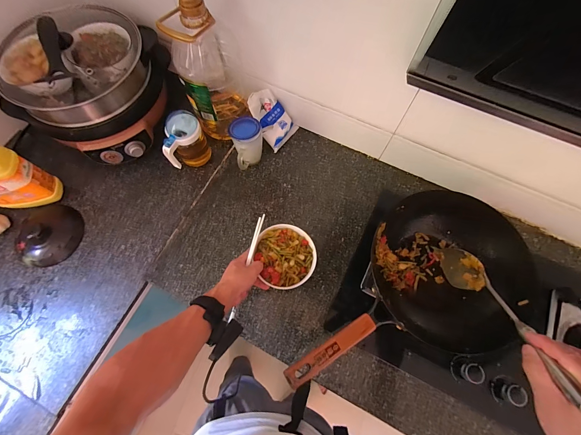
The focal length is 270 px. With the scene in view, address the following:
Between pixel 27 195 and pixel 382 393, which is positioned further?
pixel 27 195

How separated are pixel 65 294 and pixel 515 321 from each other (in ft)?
2.986

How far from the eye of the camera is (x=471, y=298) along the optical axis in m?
0.599

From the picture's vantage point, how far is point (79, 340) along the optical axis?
0.620 m

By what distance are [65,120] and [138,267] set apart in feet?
1.332

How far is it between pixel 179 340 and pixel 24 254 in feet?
1.923

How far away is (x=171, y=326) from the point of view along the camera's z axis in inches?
16.00

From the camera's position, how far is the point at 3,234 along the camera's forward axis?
698mm

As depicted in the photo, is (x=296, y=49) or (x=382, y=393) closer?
(x=382, y=393)

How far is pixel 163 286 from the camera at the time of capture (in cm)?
66.2

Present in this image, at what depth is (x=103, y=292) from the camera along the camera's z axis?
25.69 inches

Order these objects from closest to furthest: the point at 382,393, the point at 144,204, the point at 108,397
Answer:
the point at 108,397
the point at 382,393
the point at 144,204

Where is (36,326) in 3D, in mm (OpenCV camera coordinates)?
(-593, 254, 628)

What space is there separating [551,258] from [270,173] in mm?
790

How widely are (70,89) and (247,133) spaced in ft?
1.495

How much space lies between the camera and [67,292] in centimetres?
64.9

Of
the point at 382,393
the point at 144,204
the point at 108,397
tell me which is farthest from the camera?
the point at 144,204

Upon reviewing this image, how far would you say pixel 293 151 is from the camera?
2.645 ft

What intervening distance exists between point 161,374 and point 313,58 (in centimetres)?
71.0

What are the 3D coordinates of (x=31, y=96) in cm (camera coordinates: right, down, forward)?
(-61.8, -29.0, 64.0)

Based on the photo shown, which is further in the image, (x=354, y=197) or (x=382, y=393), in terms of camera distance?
(x=354, y=197)

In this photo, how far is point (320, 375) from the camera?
24.09 inches

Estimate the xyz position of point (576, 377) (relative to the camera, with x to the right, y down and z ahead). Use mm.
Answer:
(316, 177, 303)
